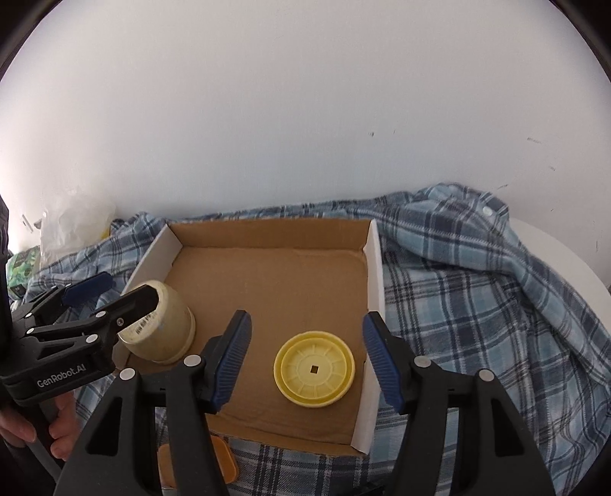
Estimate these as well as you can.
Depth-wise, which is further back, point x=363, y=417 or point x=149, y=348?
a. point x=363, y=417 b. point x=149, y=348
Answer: b.
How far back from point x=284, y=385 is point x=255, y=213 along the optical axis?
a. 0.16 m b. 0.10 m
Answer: a.
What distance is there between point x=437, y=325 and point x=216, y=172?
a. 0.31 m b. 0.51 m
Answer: a.
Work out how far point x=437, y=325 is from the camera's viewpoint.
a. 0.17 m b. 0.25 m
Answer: a.
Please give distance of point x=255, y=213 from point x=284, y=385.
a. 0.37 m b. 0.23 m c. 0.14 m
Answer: b.
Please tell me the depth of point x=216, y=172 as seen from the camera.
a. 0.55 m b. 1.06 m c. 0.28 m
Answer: c.
